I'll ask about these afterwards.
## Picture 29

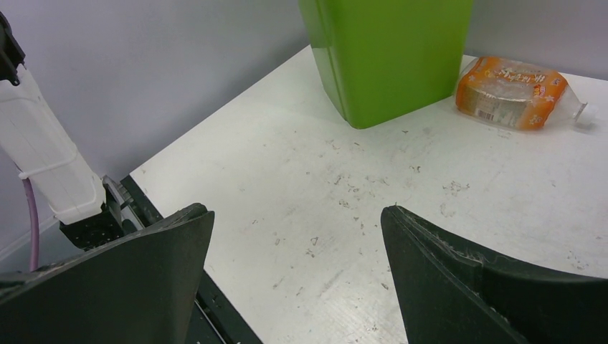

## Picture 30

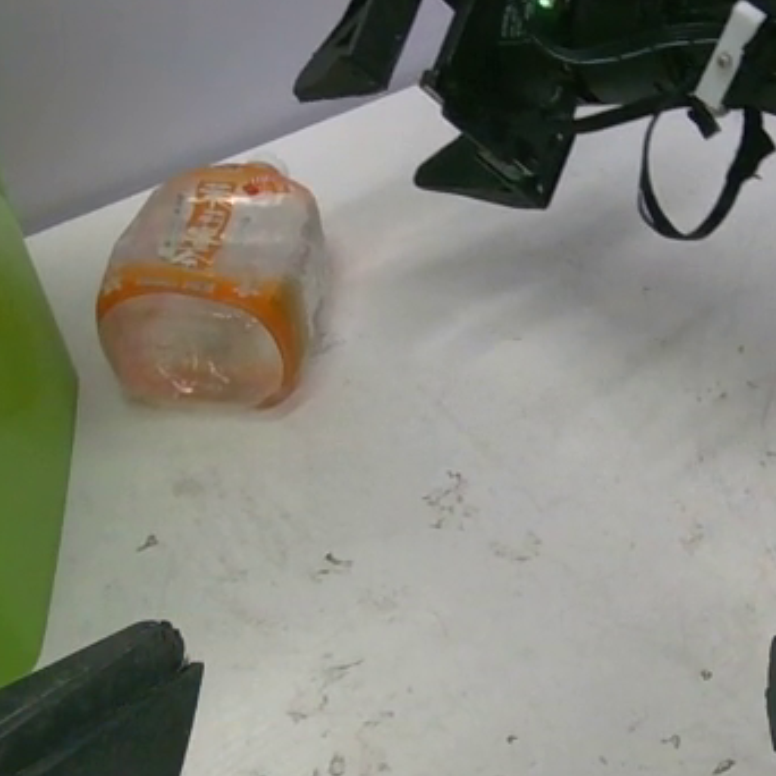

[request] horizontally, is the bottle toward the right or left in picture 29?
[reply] Right
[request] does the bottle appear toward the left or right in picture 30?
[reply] Left
